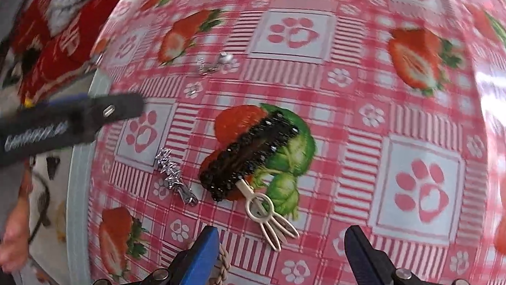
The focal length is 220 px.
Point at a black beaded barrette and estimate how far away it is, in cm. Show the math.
Location: (253, 147)
Edges: (206, 189), (287, 119)
Span in pixels = sqrt((287 - 206)^2 + (189 - 119)^2) = 107 px
Actual span ≈ 7.9 cm
Distance = focal length * actual span / span in pixels = 220 * 7.9 / 107 = 16.2 cm
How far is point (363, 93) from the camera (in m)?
0.157
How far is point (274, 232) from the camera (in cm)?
14.9
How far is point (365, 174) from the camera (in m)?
0.147
